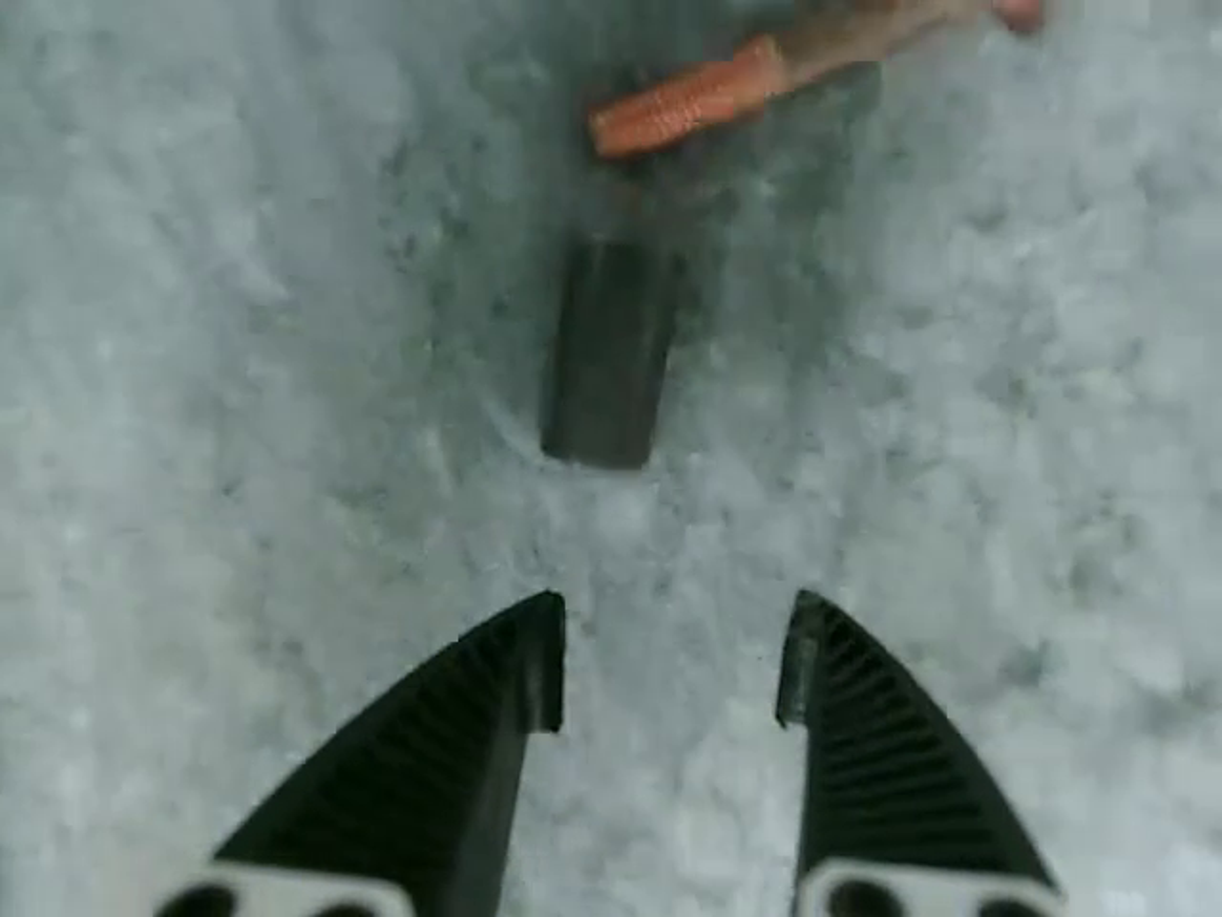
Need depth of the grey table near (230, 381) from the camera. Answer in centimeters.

14.1 cm

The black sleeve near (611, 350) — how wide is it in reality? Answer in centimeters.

1.8 cm

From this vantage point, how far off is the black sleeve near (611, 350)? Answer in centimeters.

13.1 cm

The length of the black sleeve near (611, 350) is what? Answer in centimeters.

3.5 cm

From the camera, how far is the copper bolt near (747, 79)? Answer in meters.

0.128 m

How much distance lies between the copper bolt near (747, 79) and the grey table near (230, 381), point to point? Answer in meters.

0.094 m

